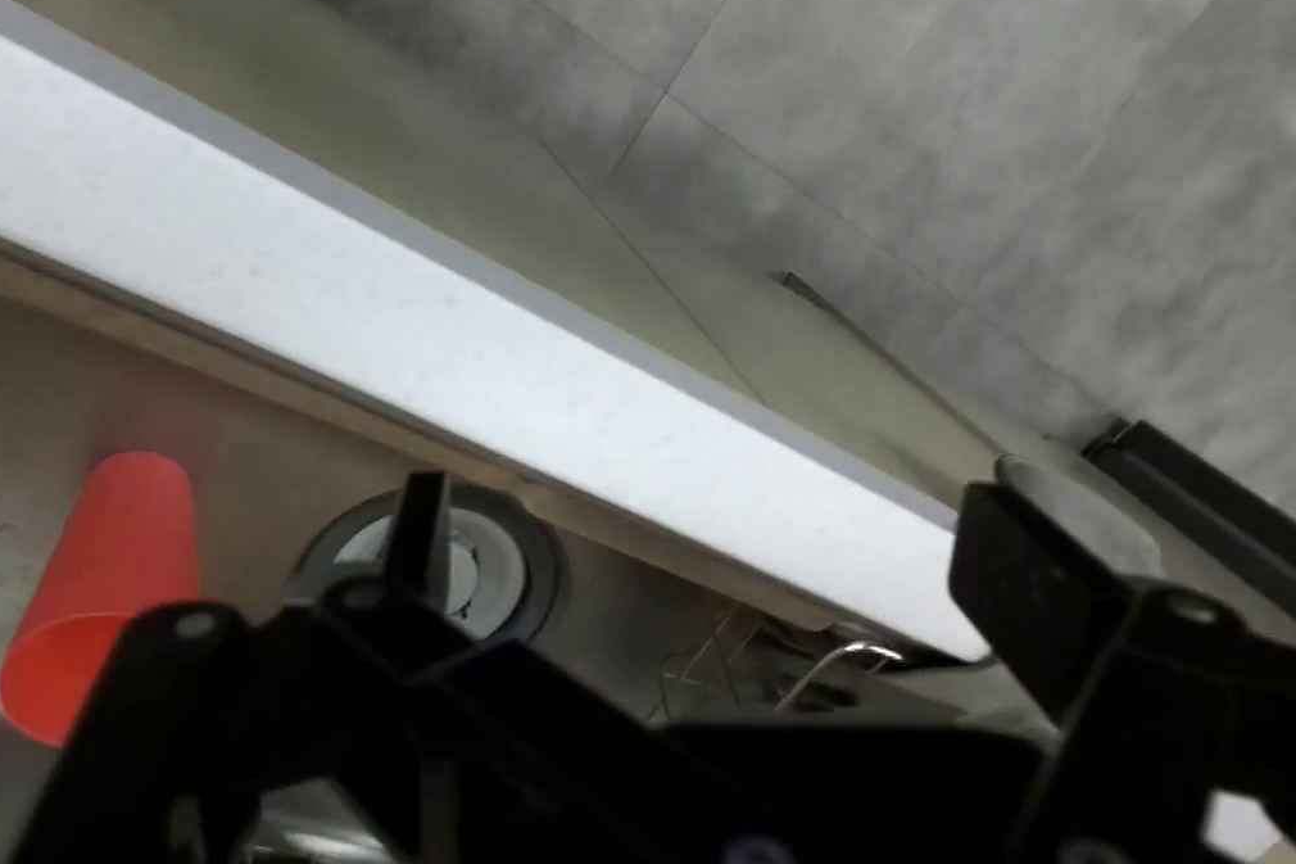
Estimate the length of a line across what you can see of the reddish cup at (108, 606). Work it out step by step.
Physical span ≈ 16.2 cm
Edge pixels: (46, 744), (174, 464)
Span in the image = √((174 − 46)² + (744 − 464)²) = 308 px
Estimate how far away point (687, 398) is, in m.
0.364
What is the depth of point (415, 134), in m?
0.612
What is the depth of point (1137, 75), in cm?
133.5
